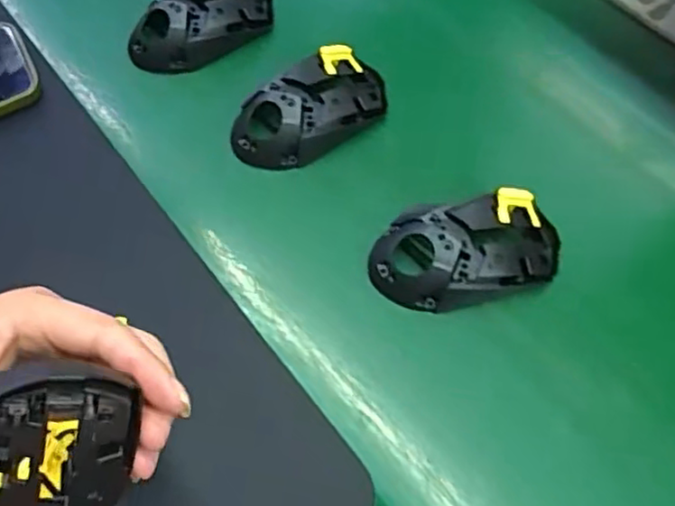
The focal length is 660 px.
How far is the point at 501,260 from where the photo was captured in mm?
420

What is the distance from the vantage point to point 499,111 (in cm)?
58.7

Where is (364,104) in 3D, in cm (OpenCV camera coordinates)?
(1.5, -10.5, 47.9)

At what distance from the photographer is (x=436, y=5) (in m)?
0.58

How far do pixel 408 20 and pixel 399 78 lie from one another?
5.0cm

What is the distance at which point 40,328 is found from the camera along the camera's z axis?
24.9 cm

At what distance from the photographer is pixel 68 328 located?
0.816 ft

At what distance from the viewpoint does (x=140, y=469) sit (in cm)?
25.6

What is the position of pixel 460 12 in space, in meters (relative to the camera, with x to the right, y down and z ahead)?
(0.097, -0.199, 0.573)

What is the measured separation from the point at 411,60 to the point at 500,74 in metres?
0.07

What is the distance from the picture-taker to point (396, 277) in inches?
16.70

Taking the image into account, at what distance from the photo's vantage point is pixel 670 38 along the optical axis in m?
0.55

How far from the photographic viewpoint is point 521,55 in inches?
22.53

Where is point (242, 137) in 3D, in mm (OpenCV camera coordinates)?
(-69, -81, 460)
